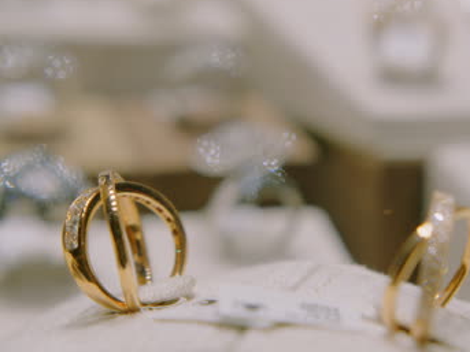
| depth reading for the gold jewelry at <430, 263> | 14.1 centimeters |
